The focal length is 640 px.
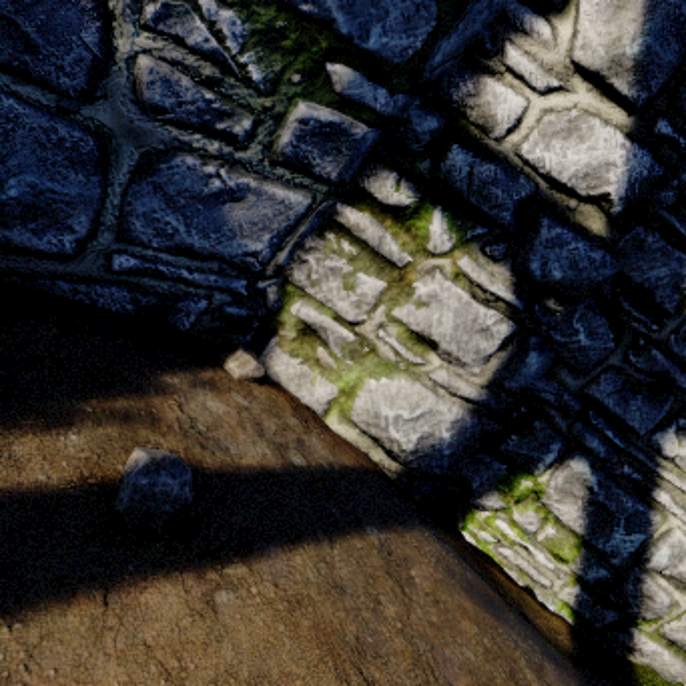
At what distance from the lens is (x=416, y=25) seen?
2.78 m

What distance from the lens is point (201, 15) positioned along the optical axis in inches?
94.7

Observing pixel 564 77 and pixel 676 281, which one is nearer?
pixel 564 77

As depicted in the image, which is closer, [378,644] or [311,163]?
[378,644]

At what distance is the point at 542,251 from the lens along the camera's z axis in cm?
346

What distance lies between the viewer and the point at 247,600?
2360mm

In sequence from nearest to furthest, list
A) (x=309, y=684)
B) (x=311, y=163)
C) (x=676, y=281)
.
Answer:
(x=309, y=684), (x=311, y=163), (x=676, y=281)

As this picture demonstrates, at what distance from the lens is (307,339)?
3910 mm

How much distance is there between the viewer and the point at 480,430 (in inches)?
160

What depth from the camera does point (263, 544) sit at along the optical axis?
2.63m

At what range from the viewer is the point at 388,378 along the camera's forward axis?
12.6 feet

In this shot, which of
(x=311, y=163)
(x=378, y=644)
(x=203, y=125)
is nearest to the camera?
(x=378, y=644)

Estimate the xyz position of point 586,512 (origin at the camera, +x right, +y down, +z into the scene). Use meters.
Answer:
(1.55, 1.07, 4.06)

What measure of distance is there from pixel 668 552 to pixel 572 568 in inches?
23.7

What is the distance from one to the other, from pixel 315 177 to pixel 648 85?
1715 mm

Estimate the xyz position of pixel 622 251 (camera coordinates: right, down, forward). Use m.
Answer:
(1.55, -0.51, 3.53)

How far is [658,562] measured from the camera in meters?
4.01

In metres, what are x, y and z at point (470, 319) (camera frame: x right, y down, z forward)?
(0.73, -0.13, 3.64)

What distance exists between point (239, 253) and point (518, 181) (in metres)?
1.52

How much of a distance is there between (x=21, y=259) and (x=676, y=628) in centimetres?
445

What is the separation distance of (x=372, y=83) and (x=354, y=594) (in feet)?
7.41

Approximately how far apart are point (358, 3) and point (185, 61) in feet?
2.43
